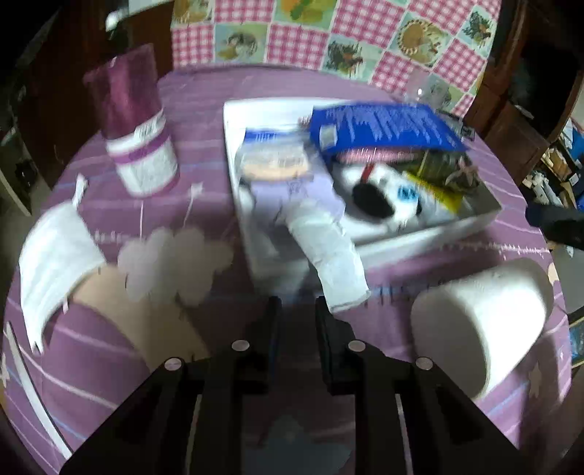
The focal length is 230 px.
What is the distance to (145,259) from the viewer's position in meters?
0.139

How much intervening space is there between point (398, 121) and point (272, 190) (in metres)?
0.120

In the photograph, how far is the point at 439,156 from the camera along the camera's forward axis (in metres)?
0.150

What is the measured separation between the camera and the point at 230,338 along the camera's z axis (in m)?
0.121

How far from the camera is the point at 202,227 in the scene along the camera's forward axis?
15.9 centimetres

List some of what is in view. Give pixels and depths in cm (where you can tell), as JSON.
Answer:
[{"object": "white face mask", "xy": [54, 252]}, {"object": "white sock", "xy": [328, 255], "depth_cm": 10.7}, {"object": "purple bottle", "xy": [135, 124], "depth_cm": 10.9}]

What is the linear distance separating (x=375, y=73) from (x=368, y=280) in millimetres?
500

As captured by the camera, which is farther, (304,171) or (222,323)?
(304,171)

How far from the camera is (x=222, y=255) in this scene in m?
0.149

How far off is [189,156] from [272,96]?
0.191m

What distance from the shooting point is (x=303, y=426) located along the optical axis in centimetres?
9.7

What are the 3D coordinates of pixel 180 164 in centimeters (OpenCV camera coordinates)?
(-12.0, -8.2, 19.6)

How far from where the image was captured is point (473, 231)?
0.597 feet

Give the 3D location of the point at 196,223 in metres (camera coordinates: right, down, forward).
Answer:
(-0.078, -0.017, 0.160)

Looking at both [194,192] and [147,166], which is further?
[194,192]

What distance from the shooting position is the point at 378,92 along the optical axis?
0.388 meters

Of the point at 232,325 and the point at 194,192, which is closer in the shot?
the point at 232,325

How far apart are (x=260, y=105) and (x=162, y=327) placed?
0.228 m
